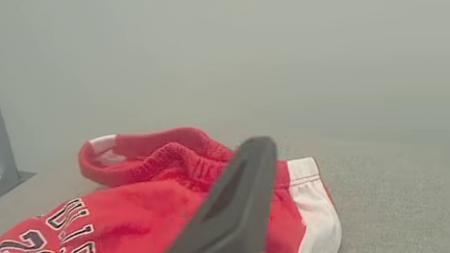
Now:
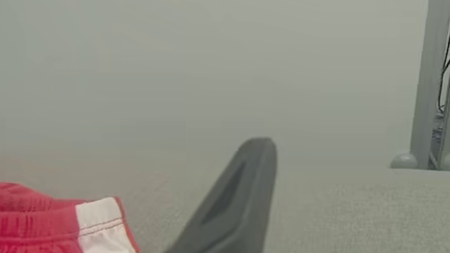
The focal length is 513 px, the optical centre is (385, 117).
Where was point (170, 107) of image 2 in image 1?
[309, 97]
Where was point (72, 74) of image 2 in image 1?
[228, 66]
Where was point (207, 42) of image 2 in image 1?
[346, 38]
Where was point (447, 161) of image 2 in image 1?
out of view
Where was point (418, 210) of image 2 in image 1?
out of view
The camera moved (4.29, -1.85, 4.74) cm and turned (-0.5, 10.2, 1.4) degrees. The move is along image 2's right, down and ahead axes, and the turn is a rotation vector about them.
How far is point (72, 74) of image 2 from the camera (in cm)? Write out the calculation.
Match in image 1: (228, 66)
Lens distortion: too large to triangulate
Depth by eye: about 69.0 cm
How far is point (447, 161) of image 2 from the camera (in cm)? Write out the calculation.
Match in image 1: out of view, so can't triangulate
Depth by eye: about 76.5 cm
